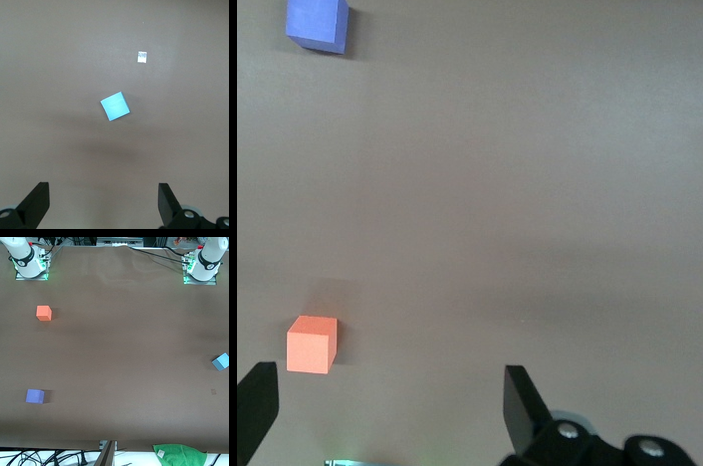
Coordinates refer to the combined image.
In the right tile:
true width of the orange block located at (312, 345)	74 mm
farther item, the purple block located at (317, 20) vs the orange block located at (312, 345)	the orange block
